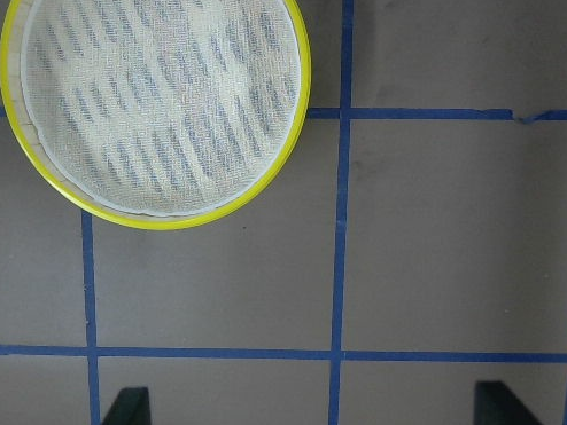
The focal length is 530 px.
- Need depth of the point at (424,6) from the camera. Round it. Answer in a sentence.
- That's 0.47m.
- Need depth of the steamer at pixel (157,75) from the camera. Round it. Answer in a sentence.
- That's 0.40m.
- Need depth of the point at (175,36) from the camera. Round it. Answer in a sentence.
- That's 0.39m.
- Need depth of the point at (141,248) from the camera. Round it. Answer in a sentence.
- That's 0.51m.
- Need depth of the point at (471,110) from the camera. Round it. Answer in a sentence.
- That's 0.49m.
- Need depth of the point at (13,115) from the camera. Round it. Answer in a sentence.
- That's 0.38m.
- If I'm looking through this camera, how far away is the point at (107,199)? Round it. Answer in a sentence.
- The camera is 0.40m from the point at (107,199).
